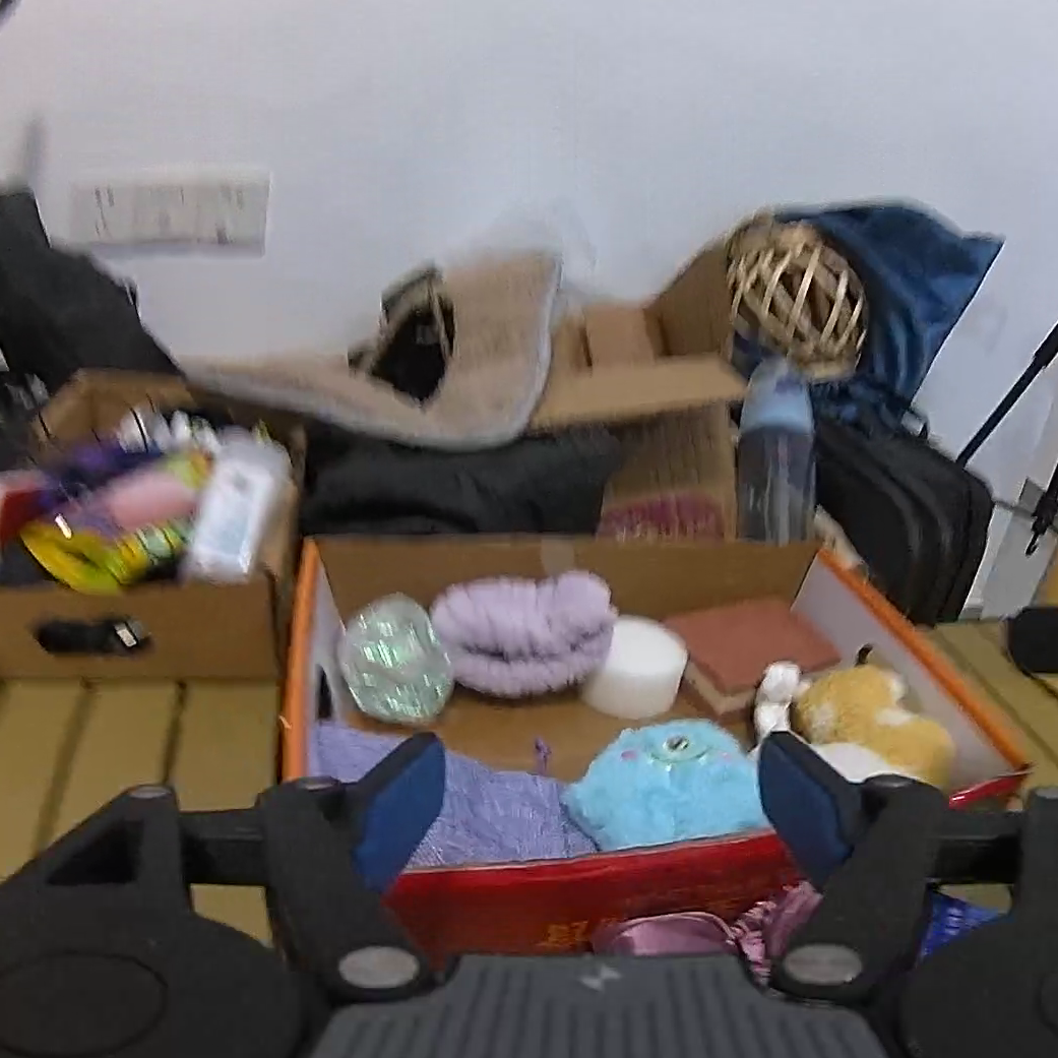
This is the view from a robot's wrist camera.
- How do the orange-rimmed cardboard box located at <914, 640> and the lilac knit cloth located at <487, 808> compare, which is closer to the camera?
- The lilac knit cloth.
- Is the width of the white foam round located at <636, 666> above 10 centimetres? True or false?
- False.
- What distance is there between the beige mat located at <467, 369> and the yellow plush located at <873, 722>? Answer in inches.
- 16.1 inches.
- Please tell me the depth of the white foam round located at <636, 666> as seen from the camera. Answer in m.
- 0.409 metres.
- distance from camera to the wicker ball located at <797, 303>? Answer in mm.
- 843 millimetres.
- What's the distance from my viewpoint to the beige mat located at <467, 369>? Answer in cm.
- 58.9 centimetres.
